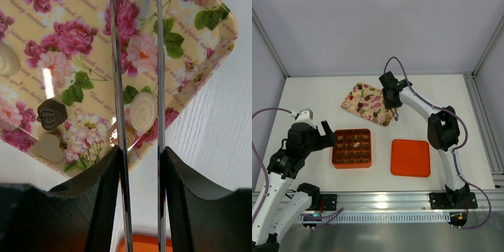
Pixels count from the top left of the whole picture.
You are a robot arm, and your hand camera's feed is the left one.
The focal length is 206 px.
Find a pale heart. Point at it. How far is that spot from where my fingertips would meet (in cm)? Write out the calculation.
Where the fingertips would meet: pixel (142, 150), depth ~ 14.9 cm
Pale heart: pixel (47, 147), depth ~ 19.9 cm
Forward = object depth - fingertip depth = 19.9 - 14.9 = 5.0 cm
Right of the fingertips ~ -9.2 cm
Down from the fingertips ~ 0.3 cm
Distance = sqrt(forward**2 + right**2 + down**2) = sqrt(5.0**2 + (-9.2)**2 + 0.3**2) = 10.5 cm
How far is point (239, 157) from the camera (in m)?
0.226
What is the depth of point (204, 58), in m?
0.186
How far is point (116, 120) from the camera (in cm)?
20.1
